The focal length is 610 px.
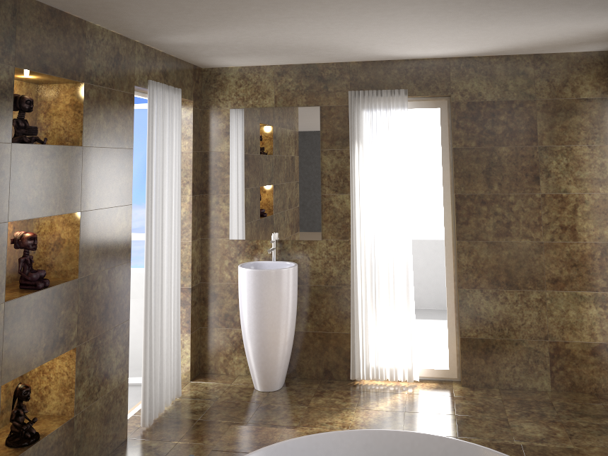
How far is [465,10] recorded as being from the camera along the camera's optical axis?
3.17 m

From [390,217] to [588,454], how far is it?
195cm

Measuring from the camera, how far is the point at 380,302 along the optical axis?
4926mm

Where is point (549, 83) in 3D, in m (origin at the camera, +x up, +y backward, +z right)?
(1.09, -4.52, 1.88)

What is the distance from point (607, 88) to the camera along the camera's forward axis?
4441 mm

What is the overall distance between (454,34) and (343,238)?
1.89 metres

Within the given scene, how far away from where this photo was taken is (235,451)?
3.67m

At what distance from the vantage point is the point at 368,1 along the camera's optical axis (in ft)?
9.69

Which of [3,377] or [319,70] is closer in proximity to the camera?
[3,377]

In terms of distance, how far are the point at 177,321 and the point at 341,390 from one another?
4.32 ft

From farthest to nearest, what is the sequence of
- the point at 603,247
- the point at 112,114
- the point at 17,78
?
the point at 603,247
the point at 112,114
the point at 17,78

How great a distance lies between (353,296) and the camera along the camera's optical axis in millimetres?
4959

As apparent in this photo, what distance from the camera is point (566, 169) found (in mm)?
4572

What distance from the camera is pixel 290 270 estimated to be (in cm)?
475

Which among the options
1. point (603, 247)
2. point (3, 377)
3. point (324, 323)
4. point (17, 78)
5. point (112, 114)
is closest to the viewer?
point (3, 377)

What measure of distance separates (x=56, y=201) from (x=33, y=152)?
321mm

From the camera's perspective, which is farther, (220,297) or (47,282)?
(220,297)

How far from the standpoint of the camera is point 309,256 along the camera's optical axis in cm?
505

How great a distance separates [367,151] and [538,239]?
4.70 ft

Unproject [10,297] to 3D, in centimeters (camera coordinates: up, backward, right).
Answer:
(-31, -300, -136)

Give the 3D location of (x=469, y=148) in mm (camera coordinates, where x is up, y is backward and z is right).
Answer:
(610, -4700, 1283)

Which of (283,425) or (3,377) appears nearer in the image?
(3,377)

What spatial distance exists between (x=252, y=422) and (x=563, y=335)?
2314mm
